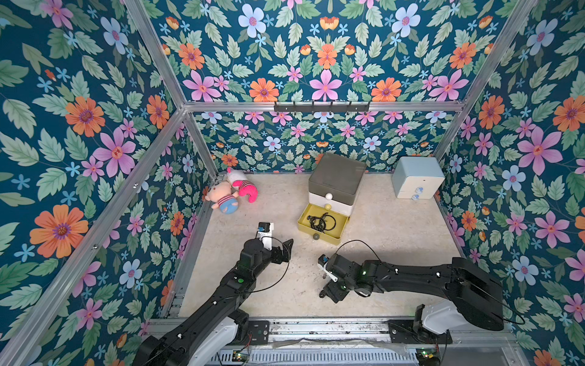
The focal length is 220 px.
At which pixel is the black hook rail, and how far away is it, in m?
(312, 109), 0.936 m
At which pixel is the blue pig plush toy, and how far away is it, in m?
(220, 192), 1.053 m
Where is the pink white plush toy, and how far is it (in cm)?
(239, 180), 106.6 cm
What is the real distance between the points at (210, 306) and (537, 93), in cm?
108.9
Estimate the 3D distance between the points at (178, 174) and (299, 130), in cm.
57.2
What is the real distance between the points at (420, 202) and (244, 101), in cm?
94.2
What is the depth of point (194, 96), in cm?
93.1
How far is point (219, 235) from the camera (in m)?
0.997
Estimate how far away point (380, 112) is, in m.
0.995
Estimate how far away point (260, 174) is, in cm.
125.1
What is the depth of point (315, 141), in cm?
111.8
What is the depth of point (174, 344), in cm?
43.4
